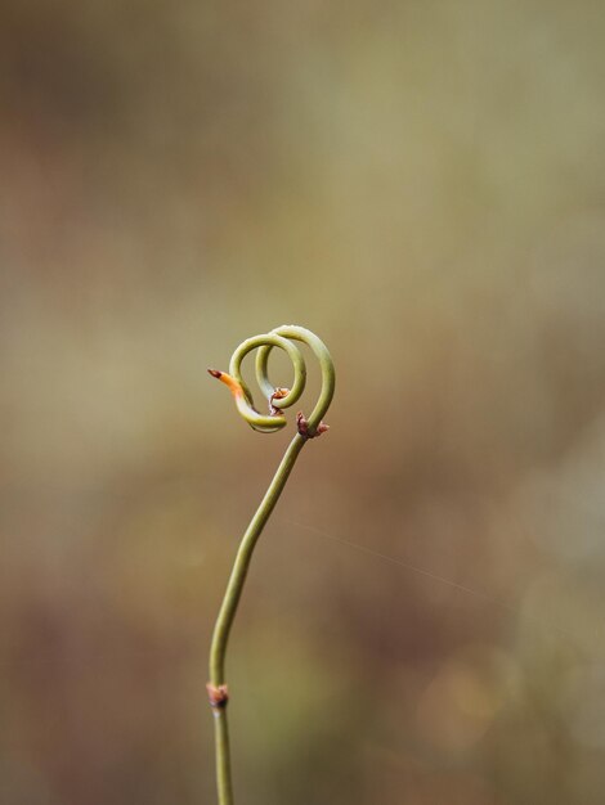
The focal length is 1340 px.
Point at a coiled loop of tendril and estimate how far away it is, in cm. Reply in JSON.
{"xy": [276, 392], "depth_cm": 17.9}
